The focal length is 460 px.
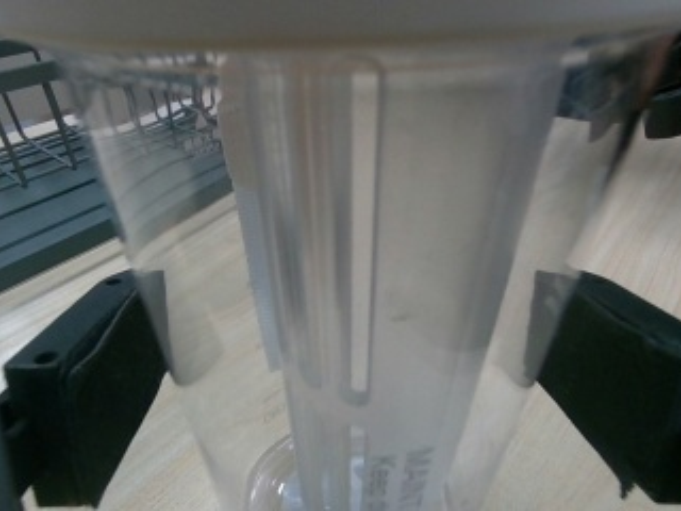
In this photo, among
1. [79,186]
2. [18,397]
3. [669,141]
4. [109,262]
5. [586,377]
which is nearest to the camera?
[18,397]

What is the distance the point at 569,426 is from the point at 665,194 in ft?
0.708

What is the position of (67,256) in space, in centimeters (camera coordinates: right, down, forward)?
(-15.7, 0.1, 25.4)

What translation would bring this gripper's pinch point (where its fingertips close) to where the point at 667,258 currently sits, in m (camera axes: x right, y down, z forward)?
(0.172, -0.006, 0.142)

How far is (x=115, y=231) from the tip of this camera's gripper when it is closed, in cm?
21.0

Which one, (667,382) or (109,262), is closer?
(667,382)

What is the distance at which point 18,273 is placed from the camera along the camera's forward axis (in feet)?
0.776

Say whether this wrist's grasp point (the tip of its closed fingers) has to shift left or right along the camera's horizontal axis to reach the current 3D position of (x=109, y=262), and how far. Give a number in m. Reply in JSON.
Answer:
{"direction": "left", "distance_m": 0.133}

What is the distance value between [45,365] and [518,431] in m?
0.160

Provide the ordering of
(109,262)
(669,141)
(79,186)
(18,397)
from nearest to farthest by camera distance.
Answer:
(18,397), (109,262), (79,186), (669,141)

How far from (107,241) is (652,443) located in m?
0.275

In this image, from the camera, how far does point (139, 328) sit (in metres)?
0.083

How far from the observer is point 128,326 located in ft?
0.257

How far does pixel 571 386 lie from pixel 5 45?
34.3 cm

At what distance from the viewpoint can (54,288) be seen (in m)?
0.235

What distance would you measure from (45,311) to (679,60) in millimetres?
402

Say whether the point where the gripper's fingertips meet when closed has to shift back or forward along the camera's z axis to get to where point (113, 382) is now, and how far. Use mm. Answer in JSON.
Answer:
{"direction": "back", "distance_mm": 41}

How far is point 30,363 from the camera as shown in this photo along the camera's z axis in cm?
6.1

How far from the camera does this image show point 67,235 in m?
0.253

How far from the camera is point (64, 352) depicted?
6.4 centimetres

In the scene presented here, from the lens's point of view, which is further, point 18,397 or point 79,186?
point 79,186

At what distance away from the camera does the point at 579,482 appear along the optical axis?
15.6cm

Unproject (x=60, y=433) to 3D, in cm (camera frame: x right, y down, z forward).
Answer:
(-4.0, 2.5, 6.3)

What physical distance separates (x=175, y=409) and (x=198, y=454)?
23 mm

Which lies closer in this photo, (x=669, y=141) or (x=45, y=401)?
(x=45, y=401)

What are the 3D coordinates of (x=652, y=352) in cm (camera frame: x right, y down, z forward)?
(4.5, 1.4, 6.9)

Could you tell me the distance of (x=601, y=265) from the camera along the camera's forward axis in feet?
0.825
